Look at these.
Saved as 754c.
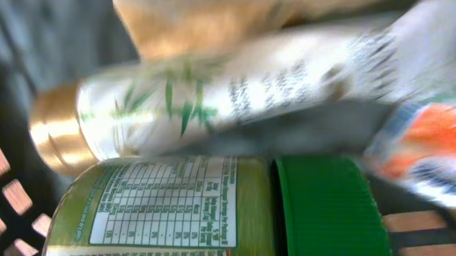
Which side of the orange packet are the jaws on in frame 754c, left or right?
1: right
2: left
2
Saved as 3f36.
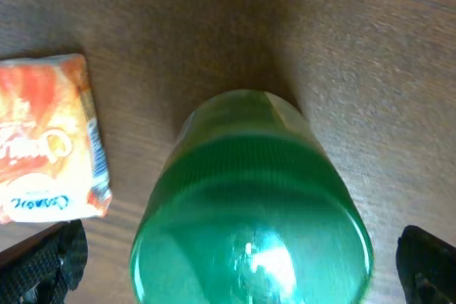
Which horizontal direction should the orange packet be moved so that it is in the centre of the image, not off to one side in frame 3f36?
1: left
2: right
2
